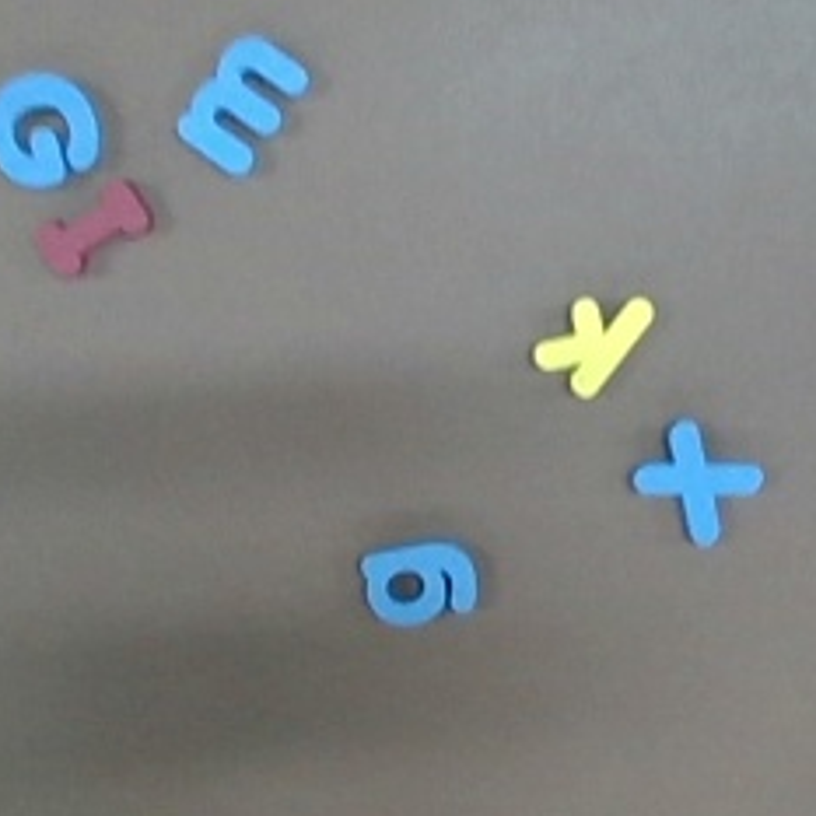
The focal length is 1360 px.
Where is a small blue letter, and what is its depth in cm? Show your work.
Position in the image: (36, 159)
Opposite edges: (43, 75), (43, 187)
Size in the image = 187 - 75 = 112 px
Actual size ≈ 3.1 cm
Distance = focal length × actual size / size in the image = 1360 × 3.1 / 112 = 37.6 cm
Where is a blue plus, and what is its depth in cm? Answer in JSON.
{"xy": [691, 474], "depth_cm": 39.7}
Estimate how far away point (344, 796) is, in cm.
41.7
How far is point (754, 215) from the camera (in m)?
0.395
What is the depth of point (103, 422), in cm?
40.0
